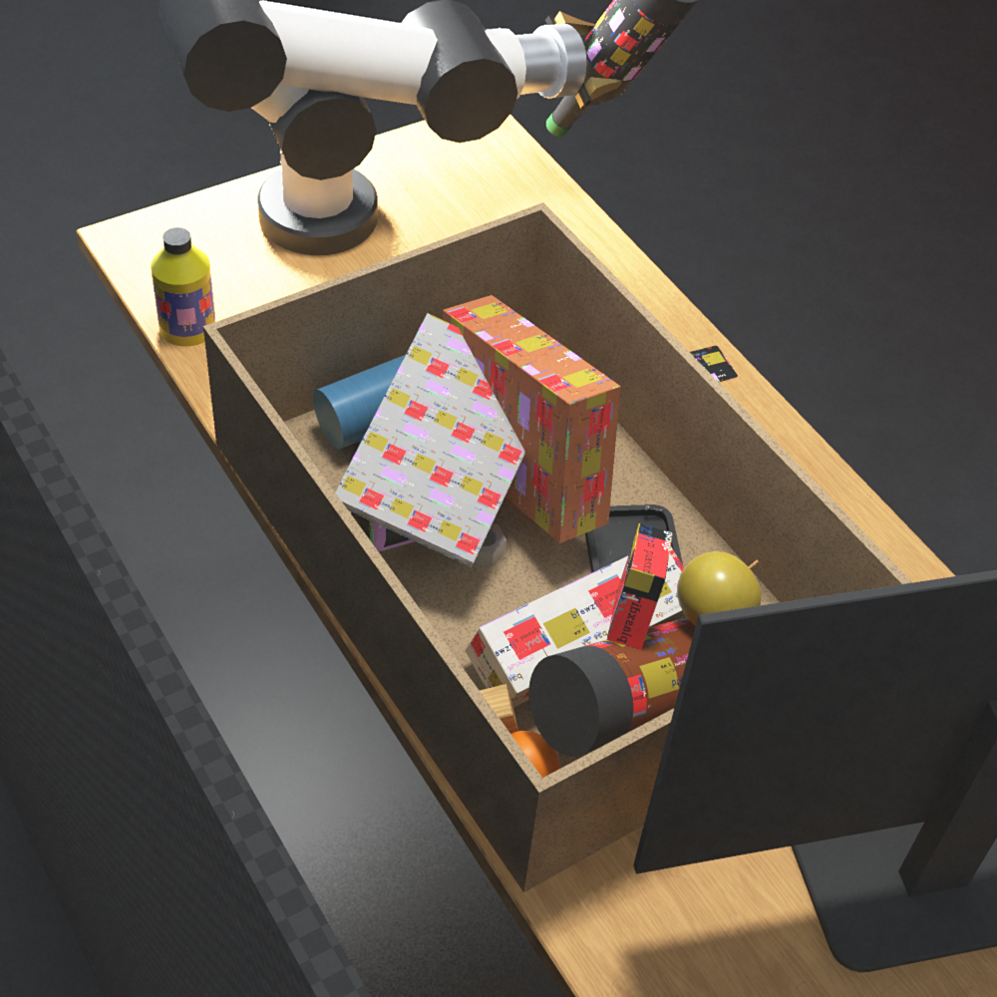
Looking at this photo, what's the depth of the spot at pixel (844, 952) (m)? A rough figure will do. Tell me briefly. That's 1.3 m.
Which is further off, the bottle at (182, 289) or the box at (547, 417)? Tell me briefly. Looks like the bottle.
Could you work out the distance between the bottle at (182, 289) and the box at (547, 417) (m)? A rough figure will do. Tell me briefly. Just about 0.5 m.
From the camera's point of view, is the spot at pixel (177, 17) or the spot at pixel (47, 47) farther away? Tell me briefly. That's the spot at pixel (47, 47).
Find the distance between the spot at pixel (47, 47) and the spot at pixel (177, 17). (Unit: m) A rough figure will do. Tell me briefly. They're about 2.2 m apart.
